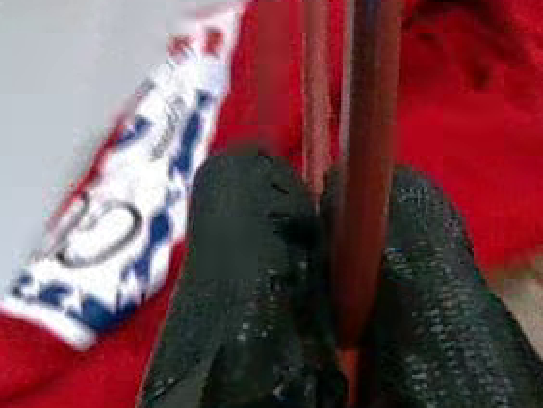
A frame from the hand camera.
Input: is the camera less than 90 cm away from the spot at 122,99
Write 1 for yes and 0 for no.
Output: 1
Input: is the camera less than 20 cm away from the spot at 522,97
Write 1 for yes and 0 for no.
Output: 0
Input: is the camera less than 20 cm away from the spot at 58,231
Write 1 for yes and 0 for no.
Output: 0
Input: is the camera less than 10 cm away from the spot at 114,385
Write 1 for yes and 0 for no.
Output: 0
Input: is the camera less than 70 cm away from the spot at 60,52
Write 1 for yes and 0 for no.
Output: 1
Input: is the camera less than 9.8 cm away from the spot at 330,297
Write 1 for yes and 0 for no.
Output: 1
